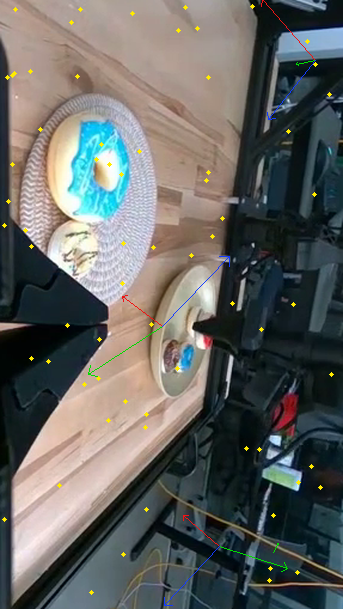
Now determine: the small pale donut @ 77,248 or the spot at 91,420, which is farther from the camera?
the spot at 91,420

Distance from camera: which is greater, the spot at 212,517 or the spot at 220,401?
the spot at 212,517

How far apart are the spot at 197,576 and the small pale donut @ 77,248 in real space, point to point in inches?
178.3 inches

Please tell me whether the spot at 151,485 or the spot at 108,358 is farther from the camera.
the spot at 151,485

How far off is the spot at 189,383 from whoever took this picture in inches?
25.6 inches

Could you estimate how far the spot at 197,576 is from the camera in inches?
154.3 inches

